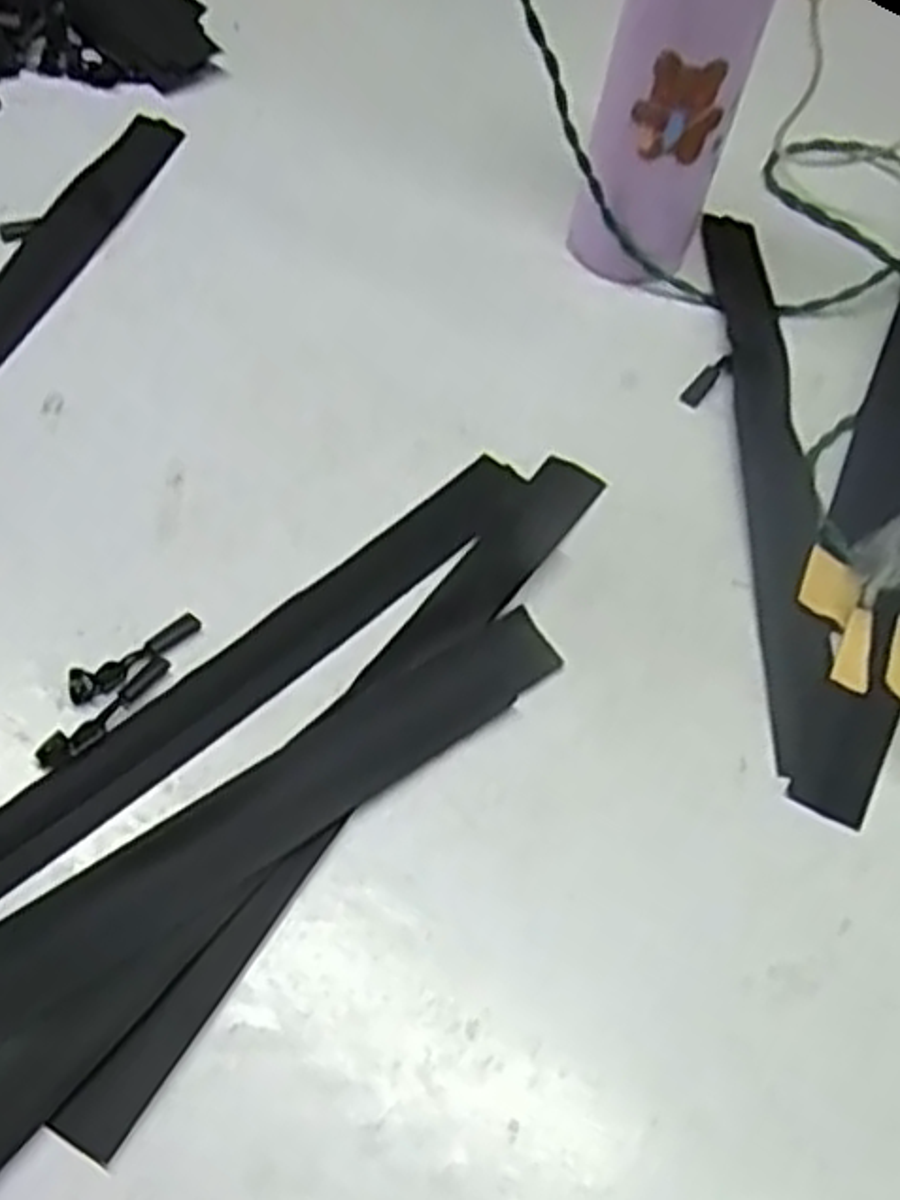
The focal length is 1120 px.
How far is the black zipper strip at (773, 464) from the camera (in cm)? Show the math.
Edge pixels: (725, 218), (801, 766)
True span ≈ 26.0 cm
Span in pixels = √((801 − 725)² + (766 − 218)²) = 553 px
Distance from the camera = focal length × true span / span in pixels = 1120 × 26.0 / 553 = 52.7 cm
